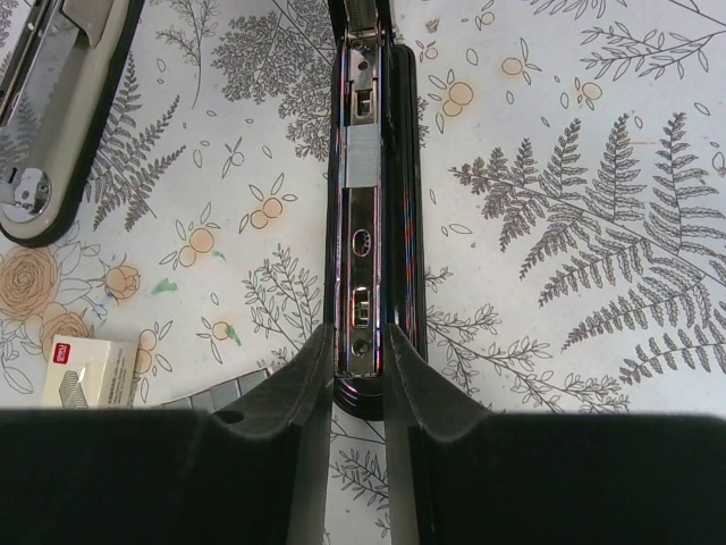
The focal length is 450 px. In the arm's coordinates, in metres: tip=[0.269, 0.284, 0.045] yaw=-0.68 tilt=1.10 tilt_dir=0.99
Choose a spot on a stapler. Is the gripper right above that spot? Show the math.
Stapler: pixel (64, 68)
Going straight down, the gripper lands at: (360, 335)
Error right in the picture ≈ -0.152 m
Error up in the picture ≈ 0.133 m
Picture right, in the arm's axes = (cos(yaw), sin(yaw)) = (cos(-0.68), sin(-0.68)) = (0.778, -0.629)
Picture up, in the arm's axes = (-sin(yaw), cos(yaw)) = (0.629, 0.778)
Move = error right × picture right + error up × picture up = -0.152 × (0.778, -0.629) + 0.133 × (0.629, 0.778) = (-0.035, 0.199) m
New position = tip + move = (0.269, 0.284) + (-0.035, 0.199) = (0.234, 0.483) m
Distance to move = √((-0.035)² + 0.199²) = 0.202 m
Lined up (within 0.02 m)? 0.202 ≥ 0.02, so no
